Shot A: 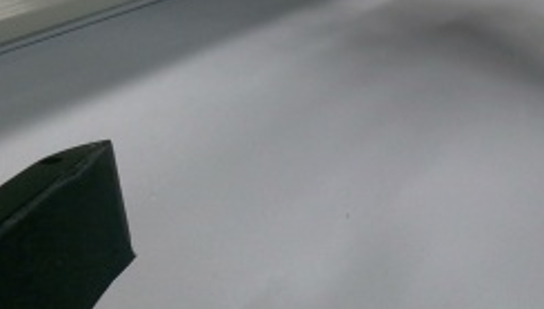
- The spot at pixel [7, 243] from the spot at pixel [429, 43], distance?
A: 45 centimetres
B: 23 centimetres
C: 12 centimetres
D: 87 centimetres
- B
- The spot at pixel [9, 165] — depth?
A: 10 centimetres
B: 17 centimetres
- B
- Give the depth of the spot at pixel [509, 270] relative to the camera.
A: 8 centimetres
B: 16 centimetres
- B
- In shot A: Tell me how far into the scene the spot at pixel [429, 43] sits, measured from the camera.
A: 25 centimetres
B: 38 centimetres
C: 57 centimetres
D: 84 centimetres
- A
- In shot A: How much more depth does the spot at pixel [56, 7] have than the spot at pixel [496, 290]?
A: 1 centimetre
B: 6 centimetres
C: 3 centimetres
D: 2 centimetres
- B
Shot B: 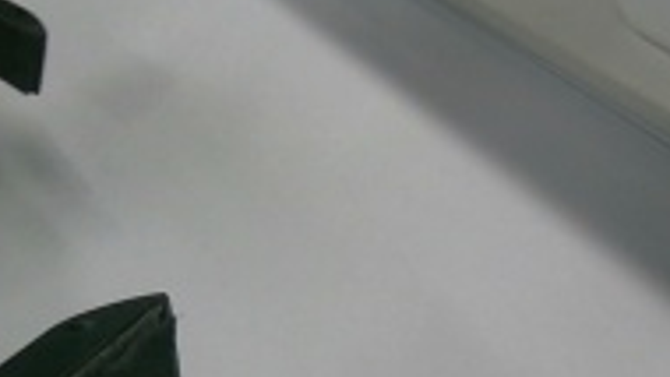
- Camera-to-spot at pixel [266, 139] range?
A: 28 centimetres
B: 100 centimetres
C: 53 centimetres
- A
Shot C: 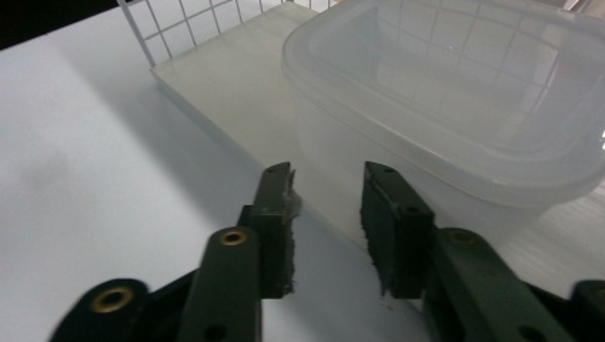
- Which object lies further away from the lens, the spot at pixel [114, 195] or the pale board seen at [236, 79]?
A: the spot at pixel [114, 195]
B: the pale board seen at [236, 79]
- B
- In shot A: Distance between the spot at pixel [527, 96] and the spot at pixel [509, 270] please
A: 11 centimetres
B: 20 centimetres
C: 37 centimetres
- A
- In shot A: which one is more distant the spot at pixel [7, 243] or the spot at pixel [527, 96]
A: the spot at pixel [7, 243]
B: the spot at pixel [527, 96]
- B
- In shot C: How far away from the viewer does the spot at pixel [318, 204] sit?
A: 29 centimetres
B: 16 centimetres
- B
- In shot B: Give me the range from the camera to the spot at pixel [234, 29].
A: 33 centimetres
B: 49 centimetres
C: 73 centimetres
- A
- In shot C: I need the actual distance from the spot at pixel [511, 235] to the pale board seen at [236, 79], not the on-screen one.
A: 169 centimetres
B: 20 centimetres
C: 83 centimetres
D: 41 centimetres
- B
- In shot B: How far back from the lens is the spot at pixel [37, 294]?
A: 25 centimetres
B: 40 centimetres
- A
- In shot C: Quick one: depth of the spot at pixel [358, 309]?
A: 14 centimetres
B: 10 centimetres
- A
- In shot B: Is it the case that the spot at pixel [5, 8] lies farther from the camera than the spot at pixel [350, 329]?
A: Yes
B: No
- A
